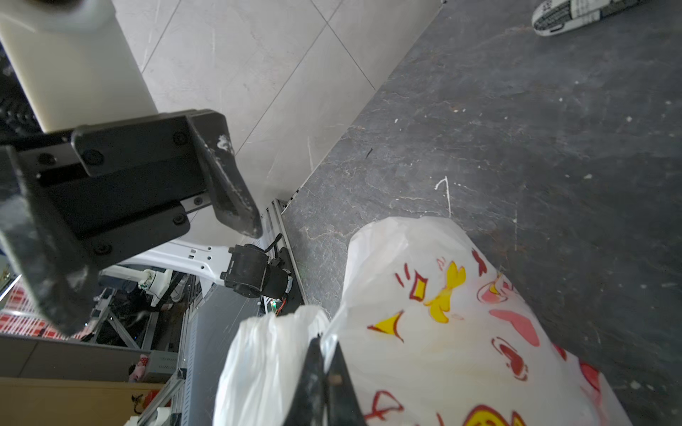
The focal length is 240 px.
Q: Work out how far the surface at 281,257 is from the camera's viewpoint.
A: 590 mm
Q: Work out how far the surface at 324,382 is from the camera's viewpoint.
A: 71 mm
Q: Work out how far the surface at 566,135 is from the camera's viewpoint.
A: 288 mm
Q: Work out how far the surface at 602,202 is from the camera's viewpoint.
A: 243 mm
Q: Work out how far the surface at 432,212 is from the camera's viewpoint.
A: 370 mm
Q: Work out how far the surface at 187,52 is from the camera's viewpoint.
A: 518 mm
